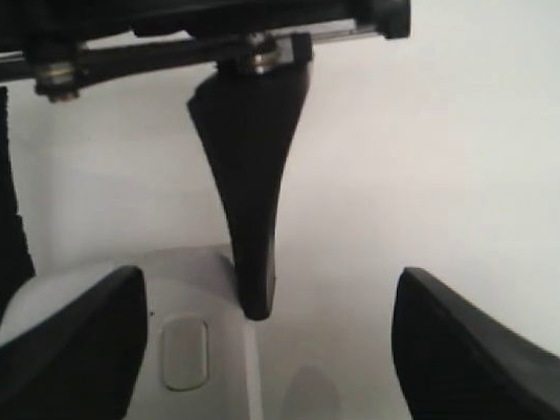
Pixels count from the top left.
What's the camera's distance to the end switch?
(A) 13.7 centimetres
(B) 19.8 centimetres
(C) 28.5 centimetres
(A)
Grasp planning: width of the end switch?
1.3 centimetres.
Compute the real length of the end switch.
1.9 centimetres.
